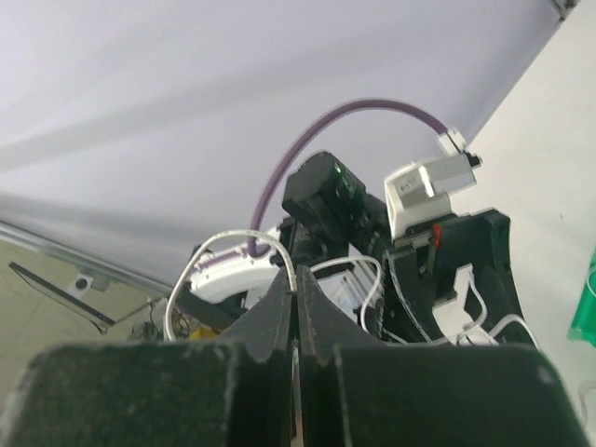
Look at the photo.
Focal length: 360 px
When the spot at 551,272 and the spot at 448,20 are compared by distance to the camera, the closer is the spot at 551,272.
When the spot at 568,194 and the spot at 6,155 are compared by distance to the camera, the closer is the spot at 568,194.
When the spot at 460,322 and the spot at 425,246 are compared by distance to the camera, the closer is the spot at 425,246.
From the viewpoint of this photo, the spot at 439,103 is 836 mm away.
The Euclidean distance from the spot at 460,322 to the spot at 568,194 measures 270 mm.
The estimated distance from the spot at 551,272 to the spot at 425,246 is 372 mm.
